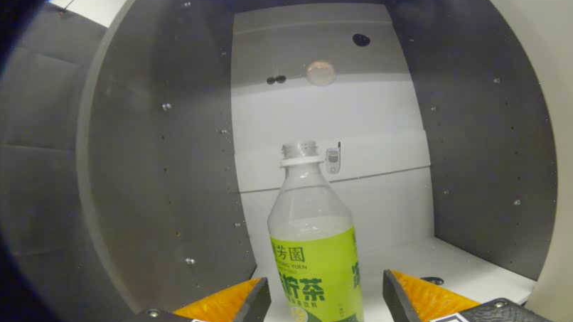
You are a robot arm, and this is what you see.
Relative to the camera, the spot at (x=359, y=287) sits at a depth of 150 mm.
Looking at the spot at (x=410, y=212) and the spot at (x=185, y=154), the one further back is the spot at (x=410, y=212).
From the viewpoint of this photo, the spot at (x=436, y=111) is 325 mm away.
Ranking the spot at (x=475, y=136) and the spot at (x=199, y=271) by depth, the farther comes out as the spot at (x=475, y=136).
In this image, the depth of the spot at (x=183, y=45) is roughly 225 mm.
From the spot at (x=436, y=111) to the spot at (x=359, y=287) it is 345 mm.
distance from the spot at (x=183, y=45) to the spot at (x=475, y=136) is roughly 411 mm
